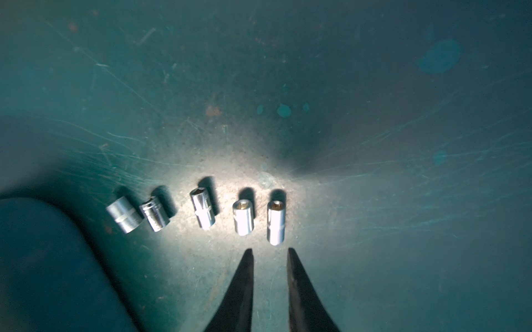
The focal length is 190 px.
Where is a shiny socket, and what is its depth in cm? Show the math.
Location: (202, 203)
Edge pixels: (197, 188), (209, 228)
Apparent size = sqrt((209 - 197)**2 + (228 - 188)**2) = 42 px
Real size ~ 2.8 cm
Depth = focal length * real size / apparent size = 190 * 2.8 / 42 = 12.7 cm
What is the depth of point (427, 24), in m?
0.095
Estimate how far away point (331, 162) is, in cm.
12.0
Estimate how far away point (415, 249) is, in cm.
13.2
